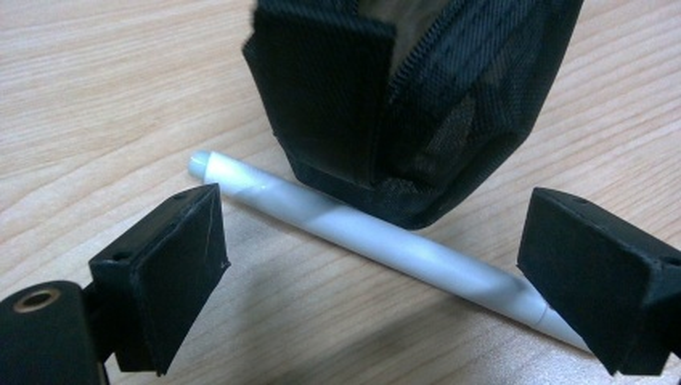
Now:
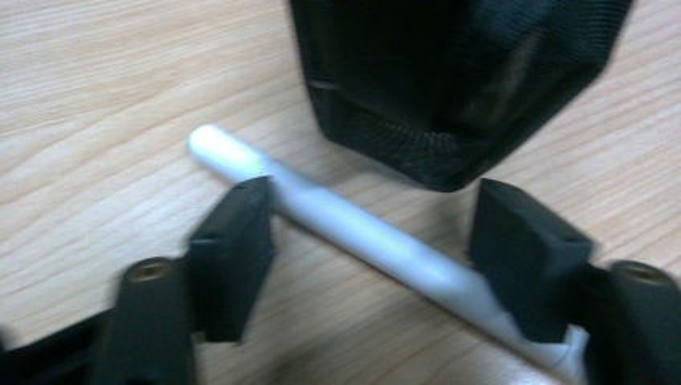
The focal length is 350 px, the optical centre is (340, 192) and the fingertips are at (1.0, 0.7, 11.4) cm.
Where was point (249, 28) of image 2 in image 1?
[230, 72]
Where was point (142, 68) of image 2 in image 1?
[128, 112]
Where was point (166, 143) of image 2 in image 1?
[149, 184]
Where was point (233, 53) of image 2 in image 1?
[214, 97]
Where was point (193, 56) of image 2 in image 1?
[176, 101]
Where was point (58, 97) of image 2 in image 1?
[48, 141]
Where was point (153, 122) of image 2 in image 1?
[138, 164]
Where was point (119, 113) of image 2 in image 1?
[105, 156]
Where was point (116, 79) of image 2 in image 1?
[104, 123]
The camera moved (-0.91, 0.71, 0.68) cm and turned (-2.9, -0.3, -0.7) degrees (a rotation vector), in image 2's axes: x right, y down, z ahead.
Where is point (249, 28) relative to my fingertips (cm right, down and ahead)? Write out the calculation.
In image 1: (230, 72)
Lens distortion: small
Without the rotation = (230, 72) rotated by (2.9, 0.3, 0.7) degrees = (232, 51)
Parallax in y = 51 − 28 = 23 px
Pixels from centre = 51 − 192 = -141 px
Depth = (focal length × move down − pixels from centre × move ahead) ÷ parallax = (350 × 0.71 − (-141) × 0.68) ÷ 23 = (248.5 − (-95.88)) ÷ 23 = 344.38 ÷ 23 = 15.0 cm
Right of the camera = (x − centre x) × depth ÷ focal length = (249 − 340) × 15.0 ÷ 350 = -3.9 cm
Down from the camera = (y − centre y) × depth ÷ focal length = (28 − 192) × 15.0 ÷ 350 = -7.0 cm
Offset = (right, down, depth) − fingertips = (-3.9, -7.0, 15.0) − (1.0, 0.7, 11.4) = (-4.9, -7.7, 3.6) cm
Is that point where the fingertips would close? no
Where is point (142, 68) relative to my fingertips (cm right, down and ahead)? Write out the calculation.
In image 1: (128, 112)
Lens distortion: small
Without the rotation = (128, 112) rotated by (2.9, 0.3, 0.7) degrees = (129, 91)
Parallax in y = 91 − 68 = 23 px
Pixels from centre = 91 − 192 = -101 px
Depth = (focal length × move down − pixels from centre × move ahead) ÷ parallax = (350 × 0.71 − (-101) × 0.68) ÷ 23 = (248.5 − (-68.68)) ÷ 23 = 317.18 ÷ 23 = 13.8 cm
Right of the camera = (x − centre x) × depth ÷ focal length = (142 − 340) × 13.8 ÷ 350 = -7.8 cm
Down from the camera = (y − centre y) × depth ÷ focal length = (68 − 192) × 13.8 ÷ 350 = -4.9 cm
Offset = (right, down, depth) − fingertips = (-7.8, -4.9, 13.8) − (1.0, 0.7, 11.4) = (-8.8, -5.6, 2.4) cm
Is that point where the fingertips would close? no
